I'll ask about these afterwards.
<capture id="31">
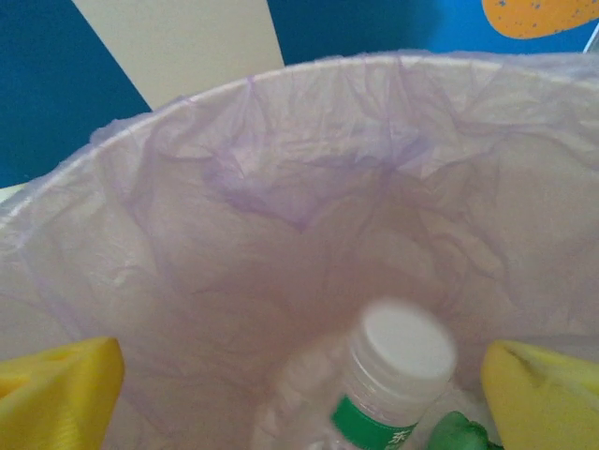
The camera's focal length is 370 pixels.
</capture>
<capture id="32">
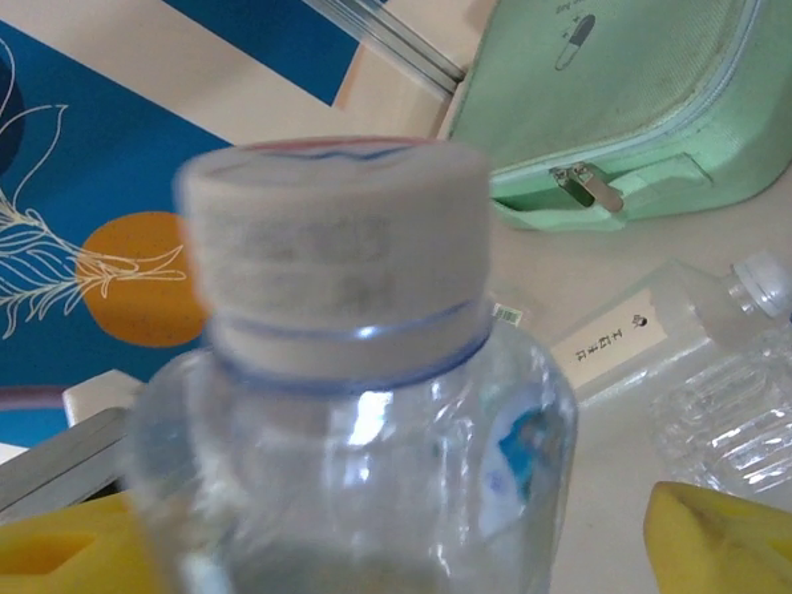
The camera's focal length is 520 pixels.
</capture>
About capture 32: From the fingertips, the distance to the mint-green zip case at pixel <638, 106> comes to 26.0 cm.
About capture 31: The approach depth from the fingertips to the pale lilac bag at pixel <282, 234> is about 8.4 cm.
